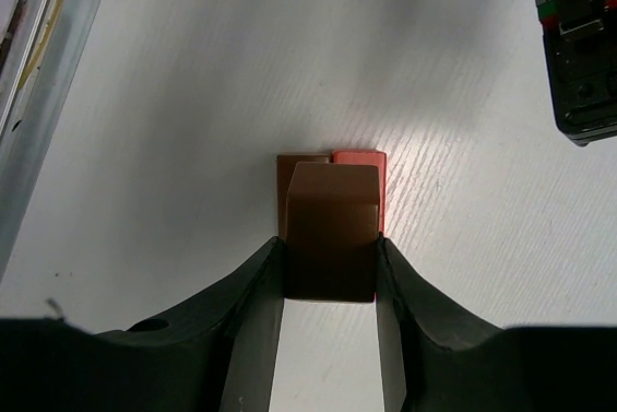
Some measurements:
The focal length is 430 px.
(1) First claim: the brown block at (333,200) is nearer the camera than the red block at (341,154). Second claim: the red block at (341,154) is nearer the camera than the brown block at (333,200). Which is true, the second claim or the first claim?
Solution: the first claim
(2) Towing the red block at (341,154) and the brown block at (333,200) away from the lens together, is the red block at (341,154) the trailing one?
Solution: no
